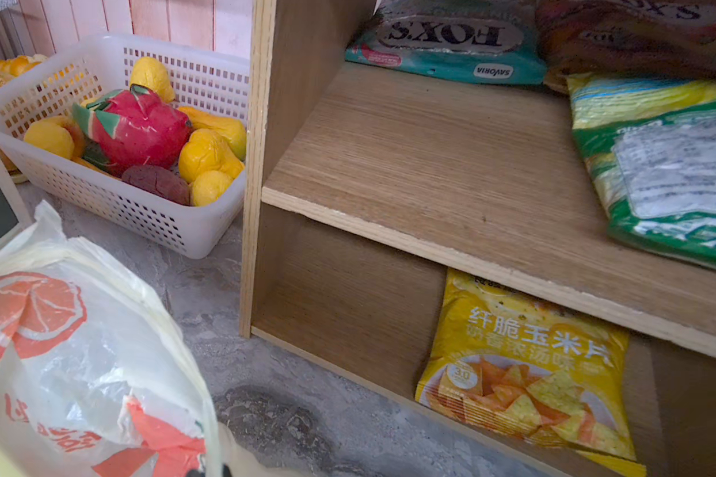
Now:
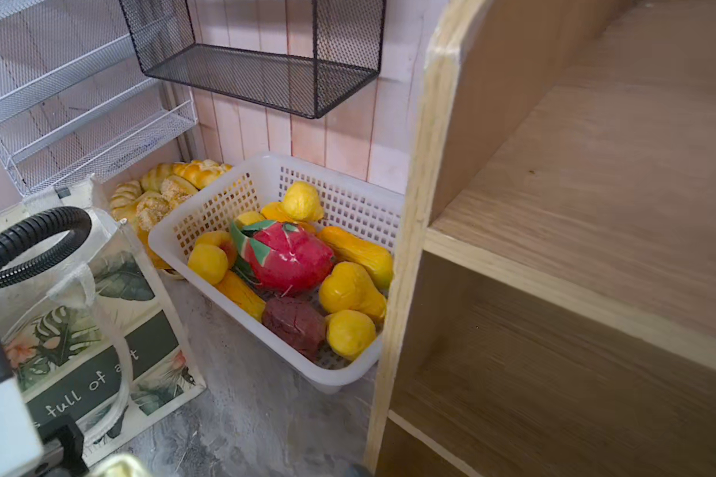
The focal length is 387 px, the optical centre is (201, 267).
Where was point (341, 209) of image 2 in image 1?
[191, 87]
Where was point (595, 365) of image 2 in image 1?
[428, 124]
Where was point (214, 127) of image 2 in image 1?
[42, 17]
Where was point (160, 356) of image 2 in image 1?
out of view
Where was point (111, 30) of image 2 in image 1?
out of view
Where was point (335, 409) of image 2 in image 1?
[207, 273]
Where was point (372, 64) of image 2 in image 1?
out of view
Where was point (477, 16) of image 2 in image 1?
out of view
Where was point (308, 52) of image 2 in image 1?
out of view
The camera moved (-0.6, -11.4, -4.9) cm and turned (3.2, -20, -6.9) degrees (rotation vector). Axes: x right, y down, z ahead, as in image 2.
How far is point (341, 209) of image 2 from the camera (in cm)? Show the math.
In image 1: (191, 87)
Lens distortion: small, but non-square pixels can throw off triangulation
Depth: about 56.5 cm
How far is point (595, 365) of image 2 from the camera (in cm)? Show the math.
In image 1: (428, 124)
Lens distortion: small, but non-square pixels can throw off triangulation
Depth: about 24.9 cm
